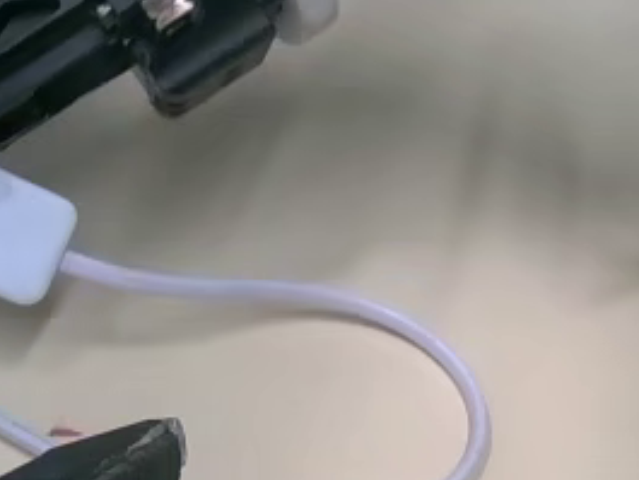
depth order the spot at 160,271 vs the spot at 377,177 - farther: spot at 377,177
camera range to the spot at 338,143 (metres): 0.312
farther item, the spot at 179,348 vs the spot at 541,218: spot at 541,218
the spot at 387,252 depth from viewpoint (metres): 0.282
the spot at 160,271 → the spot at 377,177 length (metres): 0.084
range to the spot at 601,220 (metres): 0.314
